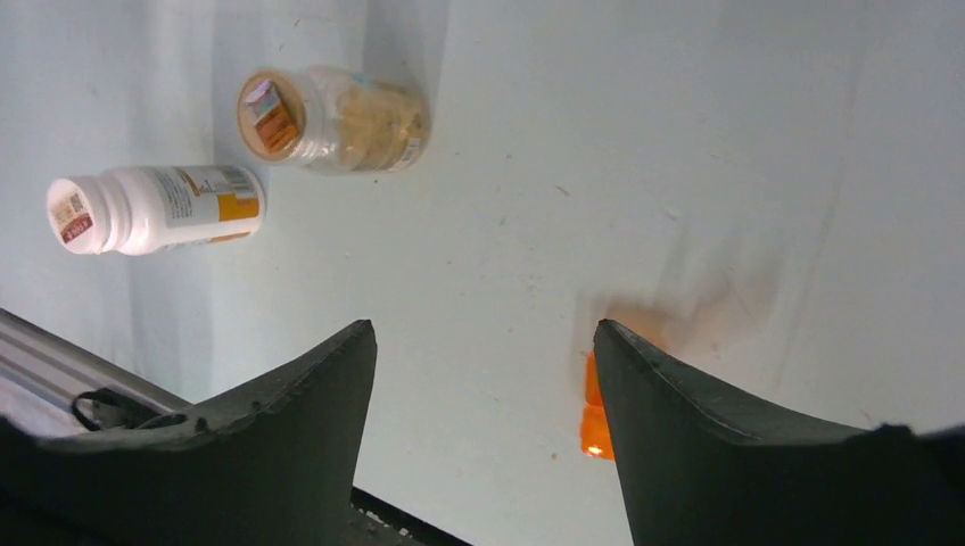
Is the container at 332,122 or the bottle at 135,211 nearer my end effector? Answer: container
